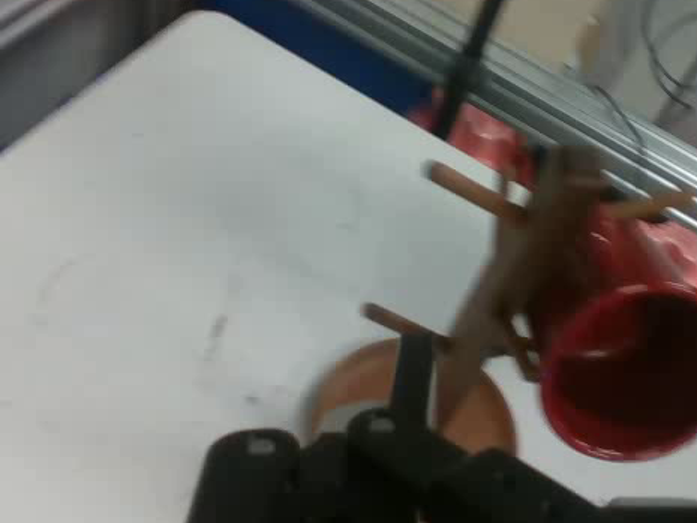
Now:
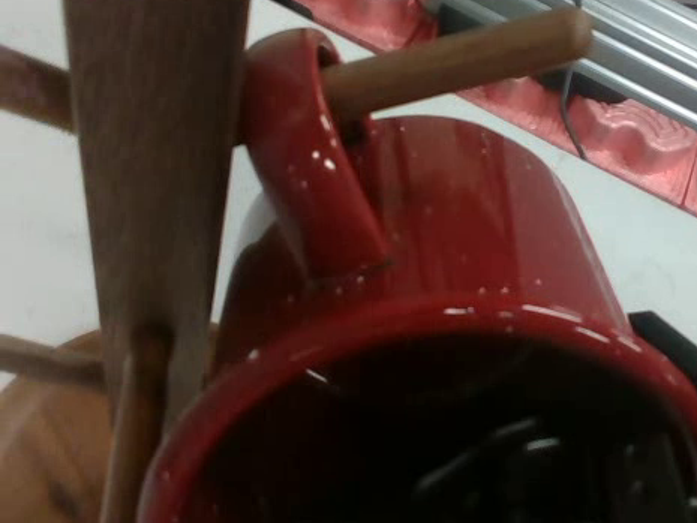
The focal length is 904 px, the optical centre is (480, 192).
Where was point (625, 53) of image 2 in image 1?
[673, 189]
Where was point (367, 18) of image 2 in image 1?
[478, 150]
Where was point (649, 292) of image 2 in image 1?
hidden
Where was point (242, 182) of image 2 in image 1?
[443, 261]
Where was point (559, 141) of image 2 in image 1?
hidden
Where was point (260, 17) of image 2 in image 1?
[448, 158]
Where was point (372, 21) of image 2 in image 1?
[481, 153]
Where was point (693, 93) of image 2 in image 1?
out of view
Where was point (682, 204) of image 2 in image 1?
out of view
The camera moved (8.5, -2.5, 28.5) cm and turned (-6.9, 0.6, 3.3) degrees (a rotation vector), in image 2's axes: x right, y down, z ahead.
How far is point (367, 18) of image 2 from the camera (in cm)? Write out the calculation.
Match in image 1: (478, 150)
Lens distortion: small
Without the rotation = (478, 150) rotated by (6.9, -0.6, -3.3) degrees = (463, 40)
Shift in x = 463 - 367 = 96 px
Pixels from centre = 463 - 480 = -17 px
Depth = (focal length * move right - pixels from centre * move ahead) / shift = (904 * 8.5 - (-17) * 28.5) / 96 = (7684 - (-484.5)) / 96 = 8168.5 / 96 = 85.1 cm
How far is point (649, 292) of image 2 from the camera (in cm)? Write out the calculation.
Match in image 1: hidden, so can't triangulate
Estimated depth ≈ 48.8 cm
